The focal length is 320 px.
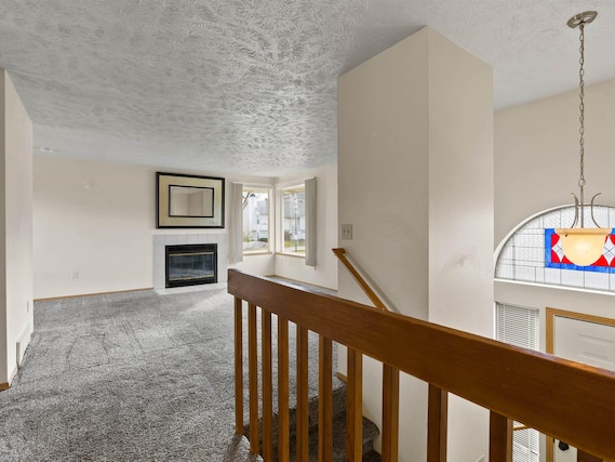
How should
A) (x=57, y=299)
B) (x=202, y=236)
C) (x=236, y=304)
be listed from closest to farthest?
1. (x=236, y=304)
2. (x=57, y=299)
3. (x=202, y=236)

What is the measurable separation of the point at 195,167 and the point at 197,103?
313cm

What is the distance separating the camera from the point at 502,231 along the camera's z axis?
10.5 feet

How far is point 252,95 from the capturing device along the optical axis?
2.81 metres

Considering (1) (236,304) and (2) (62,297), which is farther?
(2) (62,297)

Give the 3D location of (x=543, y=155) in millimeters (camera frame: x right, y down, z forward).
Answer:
(2145, -689, 2874)

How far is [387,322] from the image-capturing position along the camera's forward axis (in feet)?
2.96

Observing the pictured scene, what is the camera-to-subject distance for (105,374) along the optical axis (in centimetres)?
260

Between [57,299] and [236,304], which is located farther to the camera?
[57,299]

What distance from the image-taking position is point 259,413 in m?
2.04

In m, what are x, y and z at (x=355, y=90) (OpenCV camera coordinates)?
(0.35, -1.02, 2.33)

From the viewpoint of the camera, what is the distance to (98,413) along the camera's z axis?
2.09m

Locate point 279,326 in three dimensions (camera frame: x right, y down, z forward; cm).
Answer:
(-11, 39, 134)

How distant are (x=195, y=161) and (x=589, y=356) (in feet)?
18.3

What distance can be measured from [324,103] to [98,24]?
69.1 inches

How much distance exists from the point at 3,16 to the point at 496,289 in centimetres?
429

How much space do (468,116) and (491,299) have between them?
123cm

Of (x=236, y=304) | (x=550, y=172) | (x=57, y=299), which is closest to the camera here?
(x=236, y=304)

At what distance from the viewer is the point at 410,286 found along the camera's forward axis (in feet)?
6.25

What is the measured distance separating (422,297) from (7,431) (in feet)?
8.36

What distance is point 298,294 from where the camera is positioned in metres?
1.25

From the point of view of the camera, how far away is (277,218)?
7.45 metres

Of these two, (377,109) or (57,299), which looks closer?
(377,109)
